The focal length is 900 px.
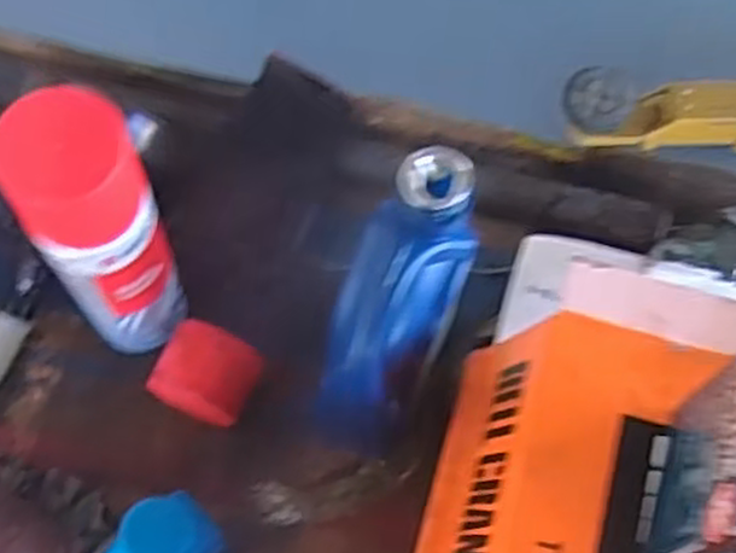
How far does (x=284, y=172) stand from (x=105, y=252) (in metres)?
0.216

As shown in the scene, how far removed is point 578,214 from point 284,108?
0.231 meters

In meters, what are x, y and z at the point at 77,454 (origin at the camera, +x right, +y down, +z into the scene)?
(-0.209, 0.129, 0.634)

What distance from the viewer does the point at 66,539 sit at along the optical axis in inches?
22.73

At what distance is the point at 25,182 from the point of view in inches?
17.69

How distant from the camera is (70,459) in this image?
0.632 metres

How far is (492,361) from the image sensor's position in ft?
1.853

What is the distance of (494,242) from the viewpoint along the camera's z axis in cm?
70.6

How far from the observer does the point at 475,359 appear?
579 millimetres

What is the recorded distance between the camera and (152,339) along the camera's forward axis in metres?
0.634

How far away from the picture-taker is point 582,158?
27.14 inches

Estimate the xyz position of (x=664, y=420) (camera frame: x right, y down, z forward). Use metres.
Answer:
(0.163, 0.081, 0.493)

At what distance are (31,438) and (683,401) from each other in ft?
1.429

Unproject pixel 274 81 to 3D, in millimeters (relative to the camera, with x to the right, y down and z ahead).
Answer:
(-68, -135, 681)

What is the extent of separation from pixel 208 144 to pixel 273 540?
0.293 metres

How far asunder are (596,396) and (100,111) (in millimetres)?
294

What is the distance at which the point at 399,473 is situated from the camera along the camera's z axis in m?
0.621
